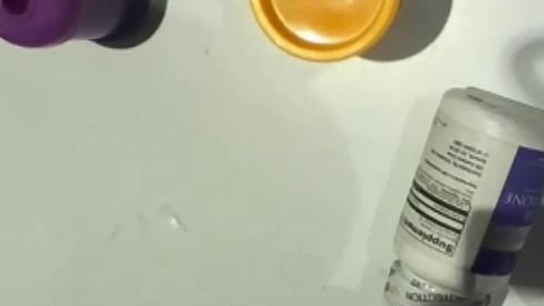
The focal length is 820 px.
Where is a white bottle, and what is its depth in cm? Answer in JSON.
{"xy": [477, 195], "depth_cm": 28.2}
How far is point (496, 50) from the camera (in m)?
0.315
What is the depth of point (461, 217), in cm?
28.5
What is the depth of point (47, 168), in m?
0.380
